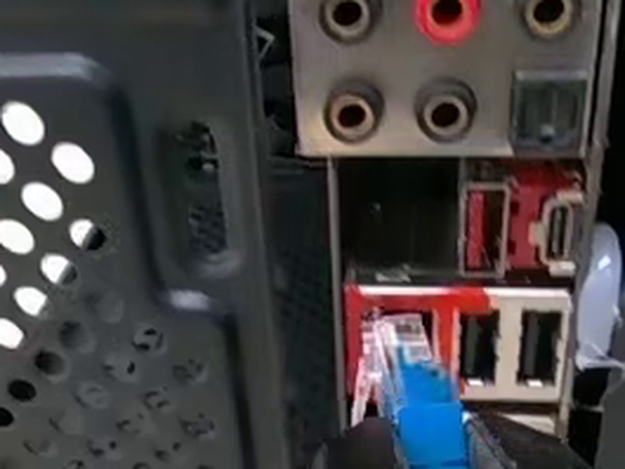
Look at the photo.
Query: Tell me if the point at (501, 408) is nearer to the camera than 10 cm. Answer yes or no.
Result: no
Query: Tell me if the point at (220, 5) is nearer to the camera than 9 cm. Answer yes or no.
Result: no
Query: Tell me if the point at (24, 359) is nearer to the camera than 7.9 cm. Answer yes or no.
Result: no
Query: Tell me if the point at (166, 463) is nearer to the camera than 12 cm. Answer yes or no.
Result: no
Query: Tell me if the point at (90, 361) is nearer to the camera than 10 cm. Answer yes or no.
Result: no
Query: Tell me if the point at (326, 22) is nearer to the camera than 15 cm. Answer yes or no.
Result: yes
